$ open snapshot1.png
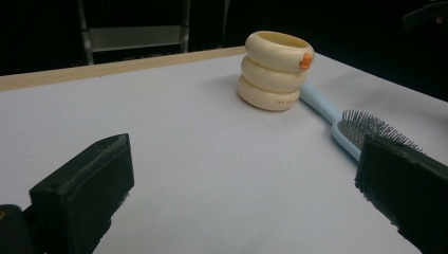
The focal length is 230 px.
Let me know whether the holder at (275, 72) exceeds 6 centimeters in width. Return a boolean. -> true
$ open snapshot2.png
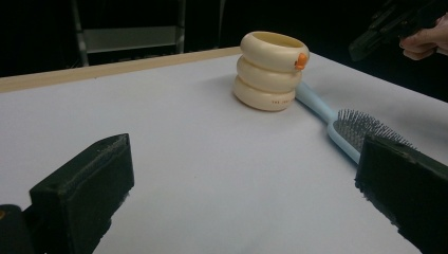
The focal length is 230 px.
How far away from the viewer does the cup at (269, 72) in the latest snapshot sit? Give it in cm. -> 31.8 centimeters
